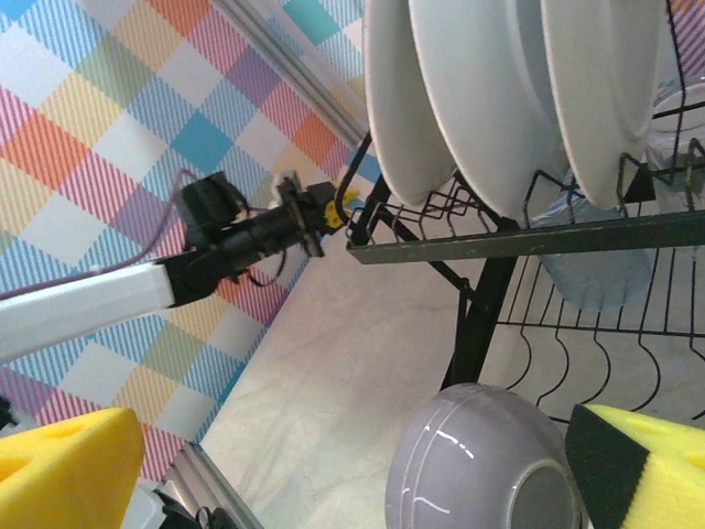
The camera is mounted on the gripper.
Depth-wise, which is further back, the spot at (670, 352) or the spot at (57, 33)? the spot at (57, 33)
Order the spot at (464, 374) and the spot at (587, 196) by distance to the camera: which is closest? the spot at (587, 196)
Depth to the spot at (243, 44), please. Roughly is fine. approximately 33 inches
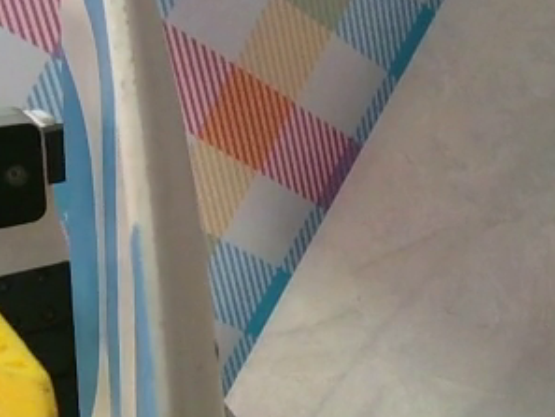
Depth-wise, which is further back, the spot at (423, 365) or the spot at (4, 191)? the spot at (423, 365)
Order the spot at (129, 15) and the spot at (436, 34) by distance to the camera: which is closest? the spot at (129, 15)
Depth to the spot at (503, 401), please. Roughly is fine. approximately 22 inches
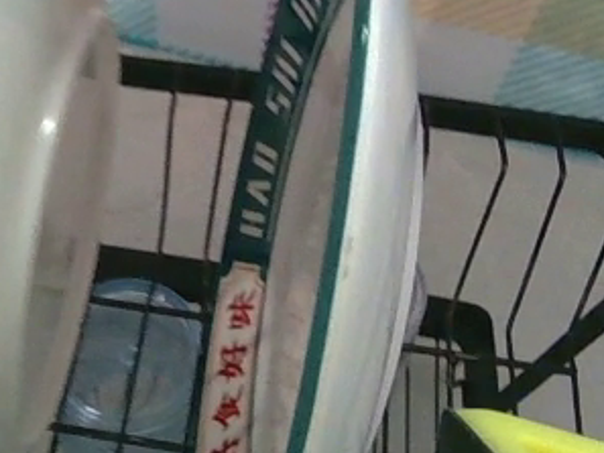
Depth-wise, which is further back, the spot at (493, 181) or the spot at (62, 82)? the spot at (493, 181)
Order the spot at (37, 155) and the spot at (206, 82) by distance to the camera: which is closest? the spot at (37, 155)
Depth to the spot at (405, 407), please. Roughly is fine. approximately 20 inches
